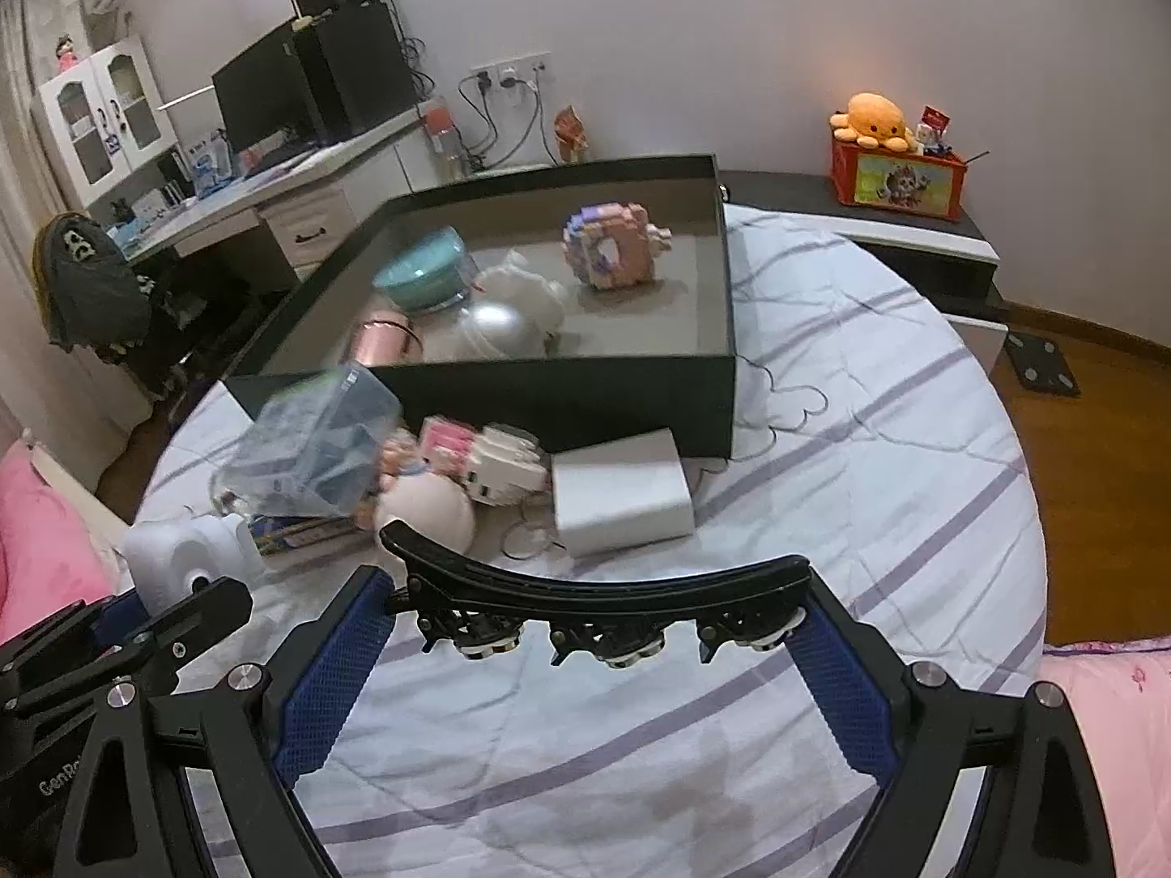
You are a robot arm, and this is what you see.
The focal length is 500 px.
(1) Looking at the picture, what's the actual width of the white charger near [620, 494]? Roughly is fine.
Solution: 49 millimetres
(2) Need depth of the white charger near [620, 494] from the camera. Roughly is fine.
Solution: 180 millimetres
